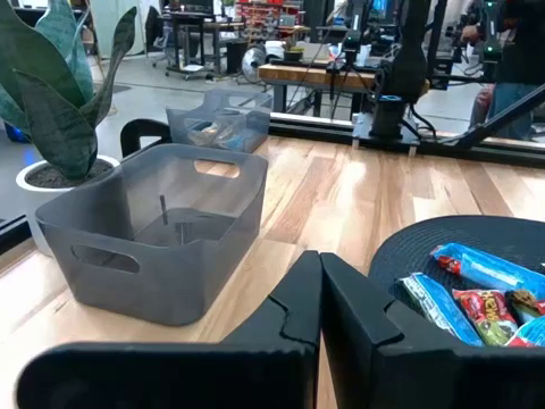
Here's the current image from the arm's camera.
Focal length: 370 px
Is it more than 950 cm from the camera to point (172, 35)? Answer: No
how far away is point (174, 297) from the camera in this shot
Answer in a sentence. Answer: Point (174, 297) has a depth from the camera of 28.6 cm.
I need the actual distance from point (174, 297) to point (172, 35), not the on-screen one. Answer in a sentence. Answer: The real-world distance between point (174, 297) and point (172, 35) is approximately 514.2 cm.
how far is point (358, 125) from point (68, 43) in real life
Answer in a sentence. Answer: The 3D distance between point (68, 43) and point (358, 125) comes to 57.0 cm.
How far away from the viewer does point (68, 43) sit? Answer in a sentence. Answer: Measured from the camera, point (68, 43) is 33.2 cm away.
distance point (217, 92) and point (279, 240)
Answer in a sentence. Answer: The segment joining point (217, 92) and point (279, 240) has a length of 41.9 cm.
